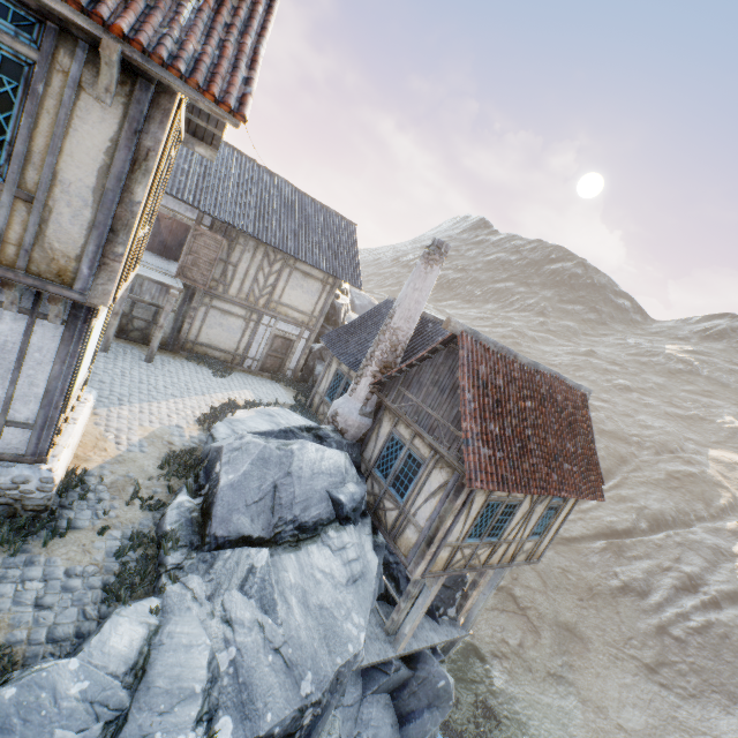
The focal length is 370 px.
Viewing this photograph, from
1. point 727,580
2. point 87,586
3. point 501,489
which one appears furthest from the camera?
point 727,580

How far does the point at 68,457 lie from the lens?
21.7ft

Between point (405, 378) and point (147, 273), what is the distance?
387 inches

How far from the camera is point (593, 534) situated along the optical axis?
2998cm

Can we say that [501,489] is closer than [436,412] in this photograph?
Yes

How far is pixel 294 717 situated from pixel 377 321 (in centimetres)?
1298

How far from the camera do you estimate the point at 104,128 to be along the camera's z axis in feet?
14.6

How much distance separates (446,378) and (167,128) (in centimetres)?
754

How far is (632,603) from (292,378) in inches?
1075

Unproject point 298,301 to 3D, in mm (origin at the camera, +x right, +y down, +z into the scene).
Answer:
(-3378, -3214, 17578)

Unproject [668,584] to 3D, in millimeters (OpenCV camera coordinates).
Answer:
(21110, 15171, 26031)

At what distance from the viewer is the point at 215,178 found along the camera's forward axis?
48.6ft

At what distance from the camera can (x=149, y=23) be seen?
413 centimetres

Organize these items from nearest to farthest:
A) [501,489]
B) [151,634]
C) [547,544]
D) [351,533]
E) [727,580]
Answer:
[151,634] → [501,489] → [351,533] → [547,544] → [727,580]

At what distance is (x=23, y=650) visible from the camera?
15.0 feet

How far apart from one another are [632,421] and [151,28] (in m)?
58.0

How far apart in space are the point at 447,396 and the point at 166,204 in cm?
1236

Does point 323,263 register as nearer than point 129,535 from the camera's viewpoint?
No

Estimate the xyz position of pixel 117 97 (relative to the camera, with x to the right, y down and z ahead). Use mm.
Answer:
(-2995, -3228, 4387)

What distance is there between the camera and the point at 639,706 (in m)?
19.8

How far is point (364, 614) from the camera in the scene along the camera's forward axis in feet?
24.4

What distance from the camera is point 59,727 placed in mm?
3906

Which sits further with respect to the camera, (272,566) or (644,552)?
(644,552)
